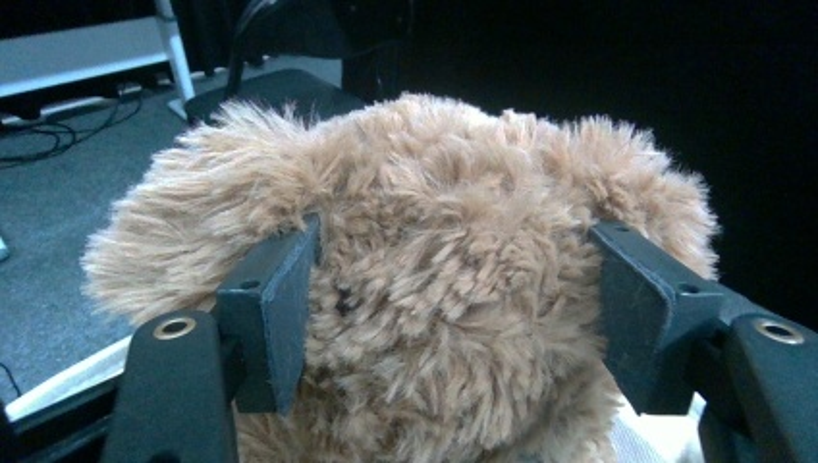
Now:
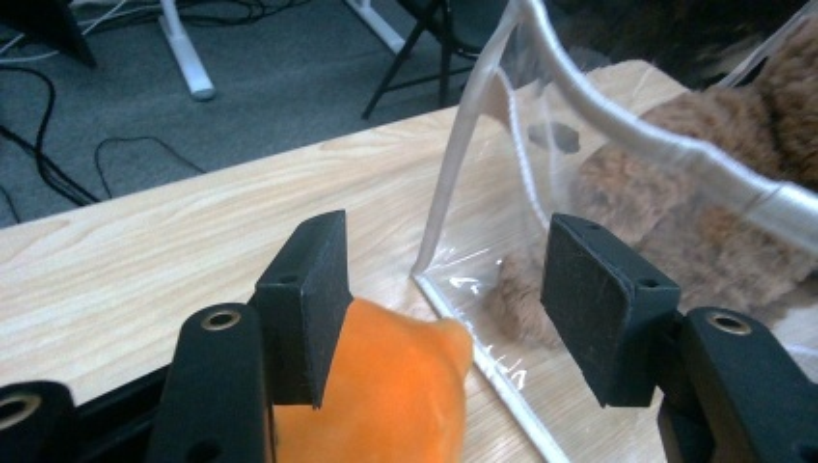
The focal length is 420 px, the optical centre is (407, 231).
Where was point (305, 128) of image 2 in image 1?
hidden
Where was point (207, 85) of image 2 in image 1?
[0, 246]
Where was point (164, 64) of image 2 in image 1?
out of view
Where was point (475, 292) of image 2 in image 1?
out of view
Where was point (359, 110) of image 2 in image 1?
hidden
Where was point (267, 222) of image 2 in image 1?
out of view
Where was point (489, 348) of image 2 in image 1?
out of view
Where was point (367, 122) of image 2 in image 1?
hidden
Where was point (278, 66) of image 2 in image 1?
[95, 200]
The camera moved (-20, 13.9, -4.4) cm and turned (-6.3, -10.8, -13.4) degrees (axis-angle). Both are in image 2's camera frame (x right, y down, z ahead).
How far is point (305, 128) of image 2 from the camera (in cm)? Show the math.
In image 1: hidden, so can't triangulate
Depth by eye ≈ 129.0 cm
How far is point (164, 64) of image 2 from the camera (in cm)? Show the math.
In image 1: out of view, so can't triangulate
Depth by eye ≈ 139.3 cm
